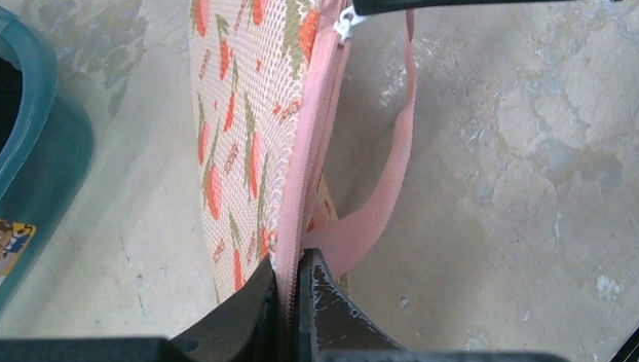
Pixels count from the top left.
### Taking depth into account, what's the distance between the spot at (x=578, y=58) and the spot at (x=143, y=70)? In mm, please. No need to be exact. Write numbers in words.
three hundred twenty millimetres

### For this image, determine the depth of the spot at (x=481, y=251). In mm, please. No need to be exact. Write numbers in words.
two hundred fifty-seven millimetres

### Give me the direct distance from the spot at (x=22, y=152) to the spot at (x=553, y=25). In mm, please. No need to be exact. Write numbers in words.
three hundred forty millimetres

